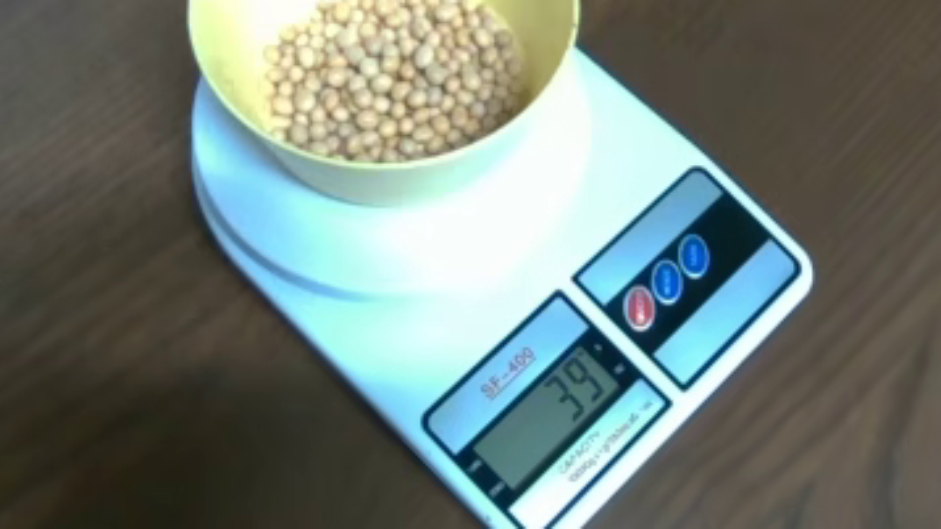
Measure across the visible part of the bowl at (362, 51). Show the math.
Physical size ≈ 11.5 cm
Opposite edges: (195, 51), (569, 51)
Size in pixels = 569 - 195 = 374 px
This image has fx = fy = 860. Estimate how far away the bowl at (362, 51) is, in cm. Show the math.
Distance from the camera = focal length · physical size / size in pixels = 860 · 11.5 / 374 = 26.4 cm
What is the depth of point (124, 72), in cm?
34.9
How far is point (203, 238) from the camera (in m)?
0.324
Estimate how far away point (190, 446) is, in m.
0.297
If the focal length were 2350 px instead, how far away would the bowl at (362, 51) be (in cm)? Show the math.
Distance from the camera = focal length · physical size / size in pixels = 2350 · 11.5 / 374 = 72.3 cm
